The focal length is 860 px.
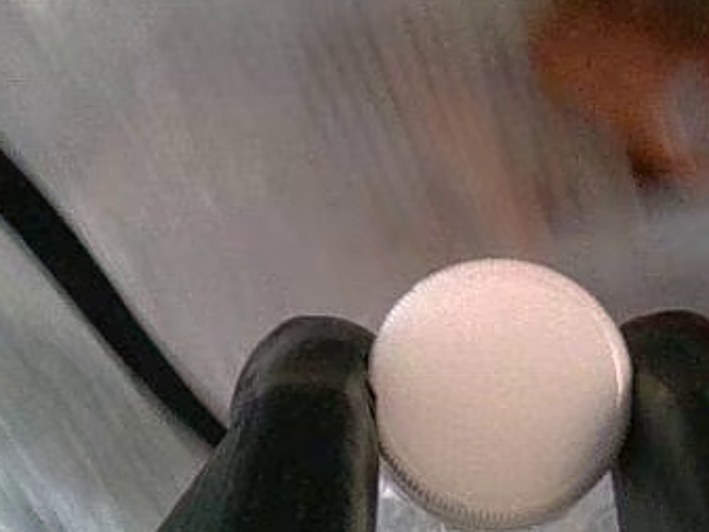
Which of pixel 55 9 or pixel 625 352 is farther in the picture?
pixel 55 9

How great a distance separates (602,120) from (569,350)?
36.0 cm

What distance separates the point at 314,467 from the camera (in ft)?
0.23

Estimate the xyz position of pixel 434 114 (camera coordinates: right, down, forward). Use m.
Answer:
(0.028, -0.052, 0.298)

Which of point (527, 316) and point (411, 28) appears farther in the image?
point (411, 28)

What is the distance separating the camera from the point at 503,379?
0.291 ft

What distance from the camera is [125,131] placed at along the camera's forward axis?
0.640 feet

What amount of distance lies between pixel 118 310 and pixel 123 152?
0.04 meters

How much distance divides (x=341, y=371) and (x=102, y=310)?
123 mm

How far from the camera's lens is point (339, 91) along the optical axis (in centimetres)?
25.1

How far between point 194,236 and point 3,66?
62 mm

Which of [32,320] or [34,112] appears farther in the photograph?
[32,320]

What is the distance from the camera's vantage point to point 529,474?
87 mm

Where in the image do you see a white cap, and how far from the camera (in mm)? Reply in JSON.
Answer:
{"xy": [501, 392], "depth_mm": 89}

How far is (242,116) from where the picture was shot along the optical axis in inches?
8.68

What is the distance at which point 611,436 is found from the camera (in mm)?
86

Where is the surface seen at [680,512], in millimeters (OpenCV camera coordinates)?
(28, 21, 70)

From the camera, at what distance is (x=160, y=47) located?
193 mm
